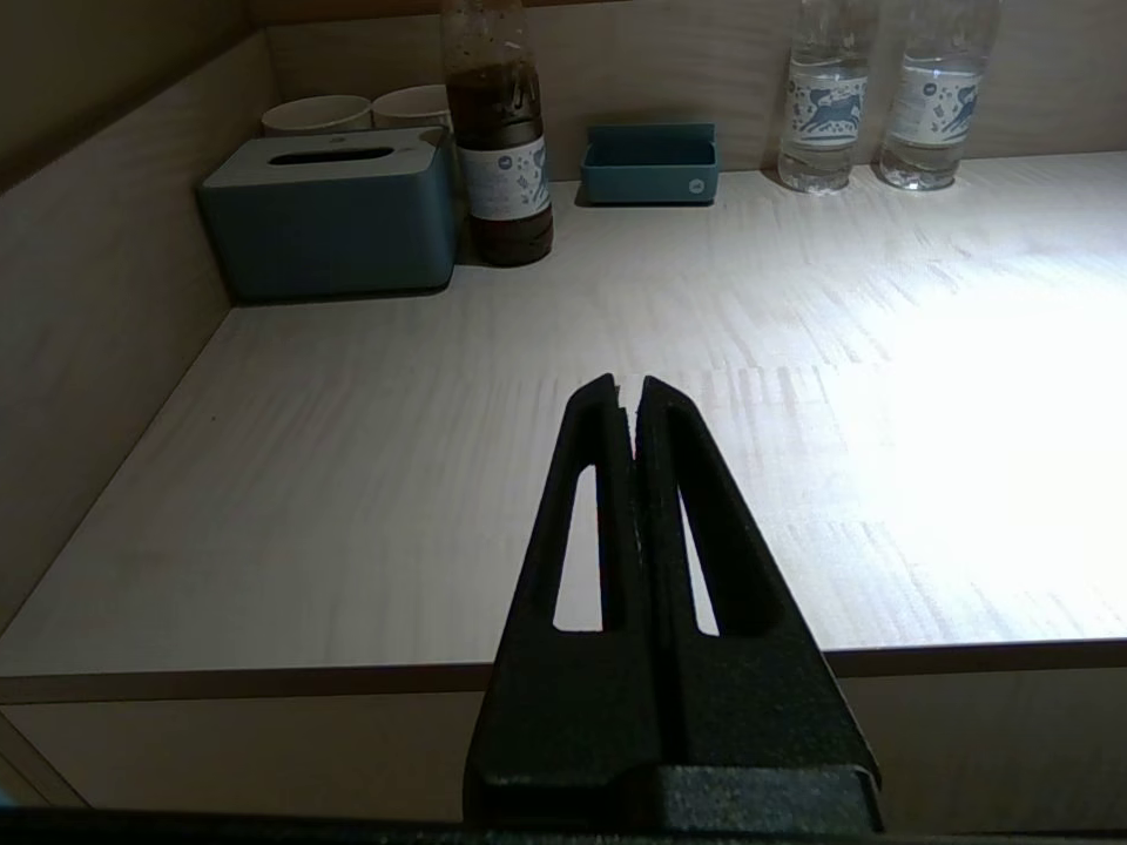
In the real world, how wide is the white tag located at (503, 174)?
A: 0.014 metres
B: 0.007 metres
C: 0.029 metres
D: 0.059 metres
D: 0.059 metres
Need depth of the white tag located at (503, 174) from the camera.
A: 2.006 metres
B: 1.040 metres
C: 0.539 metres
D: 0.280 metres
C: 0.539 metres
